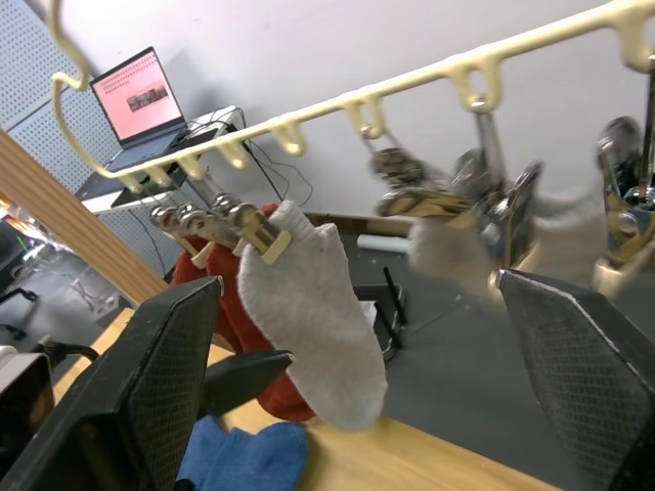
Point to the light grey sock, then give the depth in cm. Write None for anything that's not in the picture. (318, 308), 27 cm
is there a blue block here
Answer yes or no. no
